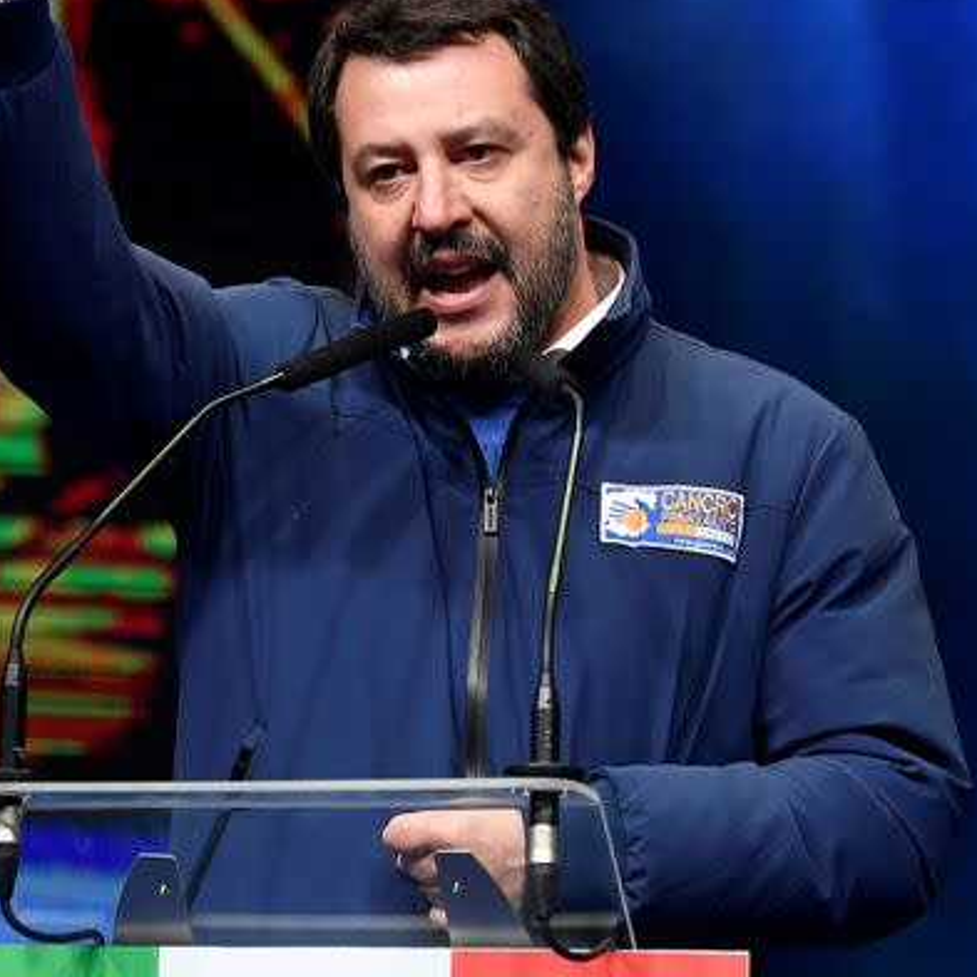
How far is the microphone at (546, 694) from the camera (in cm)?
715.5
